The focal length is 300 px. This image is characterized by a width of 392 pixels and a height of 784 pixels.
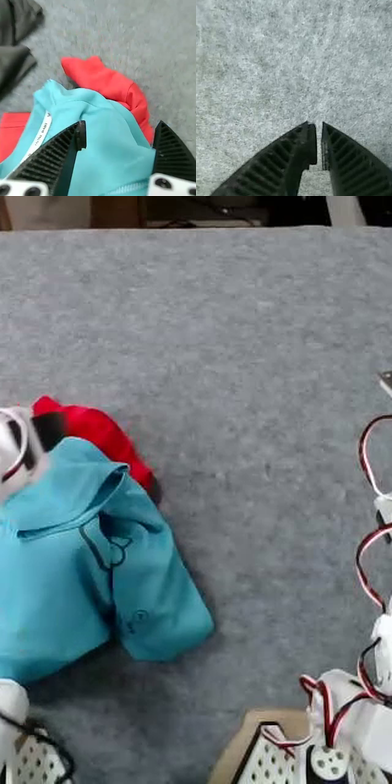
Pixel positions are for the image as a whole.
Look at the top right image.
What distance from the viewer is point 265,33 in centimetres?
17.2

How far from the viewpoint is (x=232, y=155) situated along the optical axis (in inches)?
8.30

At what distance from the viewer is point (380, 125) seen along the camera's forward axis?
0.189 metres

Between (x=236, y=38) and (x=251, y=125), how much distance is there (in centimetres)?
5.8

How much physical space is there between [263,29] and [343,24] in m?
0.044

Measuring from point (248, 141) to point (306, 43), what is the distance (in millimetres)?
78

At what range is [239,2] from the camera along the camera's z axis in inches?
6.54

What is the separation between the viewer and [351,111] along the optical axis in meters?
0.187

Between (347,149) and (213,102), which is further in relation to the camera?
(213,102)

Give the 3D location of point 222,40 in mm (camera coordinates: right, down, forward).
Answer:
(-40, -33, 177)

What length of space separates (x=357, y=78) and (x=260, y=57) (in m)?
0.058

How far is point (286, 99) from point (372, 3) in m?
0.076

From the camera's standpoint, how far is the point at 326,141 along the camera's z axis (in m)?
0.123

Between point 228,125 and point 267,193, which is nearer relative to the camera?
point 267,193

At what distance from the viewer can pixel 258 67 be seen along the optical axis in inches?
7.13

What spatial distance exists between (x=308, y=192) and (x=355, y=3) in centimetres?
13.5

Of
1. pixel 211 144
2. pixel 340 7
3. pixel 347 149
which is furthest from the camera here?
pixel 211 144

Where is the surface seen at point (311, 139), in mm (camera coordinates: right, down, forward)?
(7, 17, 127)

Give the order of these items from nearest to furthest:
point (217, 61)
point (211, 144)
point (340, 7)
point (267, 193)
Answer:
point (267, 193) → point (340, 7) → point (217, 61) → point (211, 144)

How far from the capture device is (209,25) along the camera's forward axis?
0.174m

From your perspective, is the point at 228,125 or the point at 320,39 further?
the point at 228,125

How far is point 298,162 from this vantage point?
0.386 ft

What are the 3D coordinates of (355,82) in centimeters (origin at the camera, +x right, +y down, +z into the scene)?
(3.7, -1.0, 17.8)
